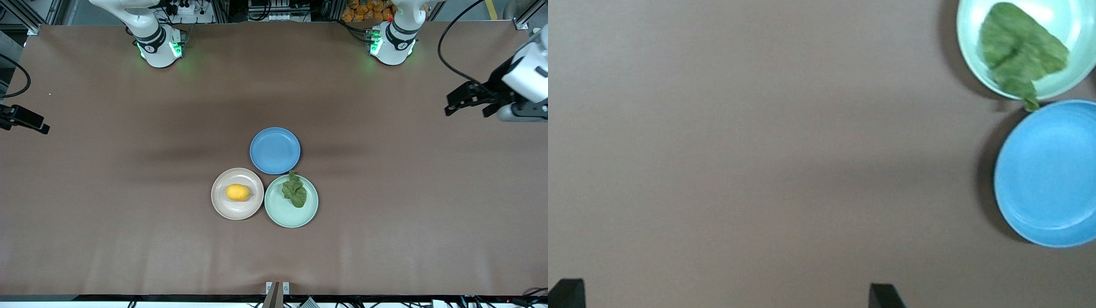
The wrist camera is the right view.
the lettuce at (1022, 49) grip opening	10.2 centimeters
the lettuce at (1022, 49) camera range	59.7 centimeters
